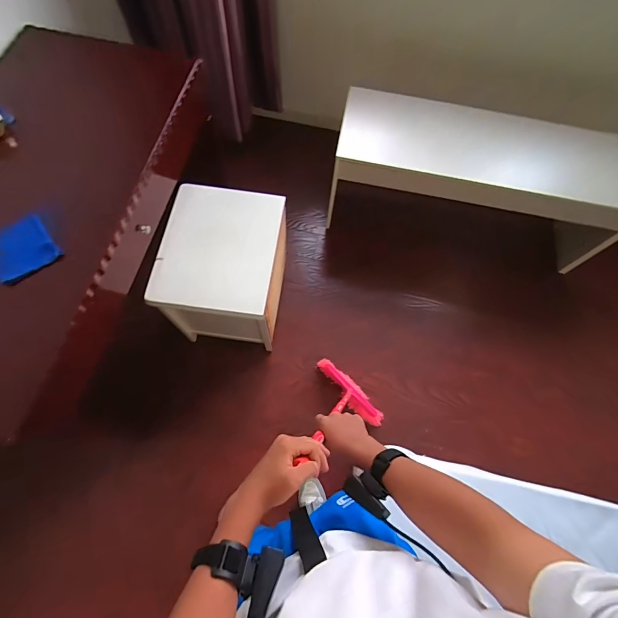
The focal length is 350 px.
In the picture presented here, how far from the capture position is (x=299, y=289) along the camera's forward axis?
5.490 ft

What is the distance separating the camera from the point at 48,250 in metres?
0.827

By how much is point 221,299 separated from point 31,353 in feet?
2.502

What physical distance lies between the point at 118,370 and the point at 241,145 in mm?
1355

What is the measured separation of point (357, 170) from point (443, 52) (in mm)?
695

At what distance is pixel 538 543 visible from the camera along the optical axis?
343mm

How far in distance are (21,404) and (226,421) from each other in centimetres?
72.3

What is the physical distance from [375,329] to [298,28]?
4.843 ft

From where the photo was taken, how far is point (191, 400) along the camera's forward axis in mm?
1405

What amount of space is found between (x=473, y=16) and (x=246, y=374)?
67.87 inches

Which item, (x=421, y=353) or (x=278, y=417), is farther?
(x=421, y=353)

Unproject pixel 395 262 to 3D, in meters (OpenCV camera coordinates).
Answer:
(0.433, -0.233, 1.740)

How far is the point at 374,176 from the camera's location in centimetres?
155.3

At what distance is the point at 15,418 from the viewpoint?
49.10 inches

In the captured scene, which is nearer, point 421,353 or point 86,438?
point 86,438

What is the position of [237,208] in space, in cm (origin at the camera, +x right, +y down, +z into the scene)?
(-25.0, -35.4, 122.1)

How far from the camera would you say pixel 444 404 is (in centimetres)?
139.4

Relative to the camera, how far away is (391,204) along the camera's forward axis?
1.597 meters

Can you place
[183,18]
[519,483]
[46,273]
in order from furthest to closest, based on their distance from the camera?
[183,18], [46,273], [519,483]

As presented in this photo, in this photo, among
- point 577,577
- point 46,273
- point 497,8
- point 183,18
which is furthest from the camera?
point 183,18

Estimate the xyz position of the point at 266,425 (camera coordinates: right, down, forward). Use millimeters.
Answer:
(-167, 458, 1370)

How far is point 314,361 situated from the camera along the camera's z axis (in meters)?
1.532

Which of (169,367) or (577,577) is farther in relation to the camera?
(169,367)
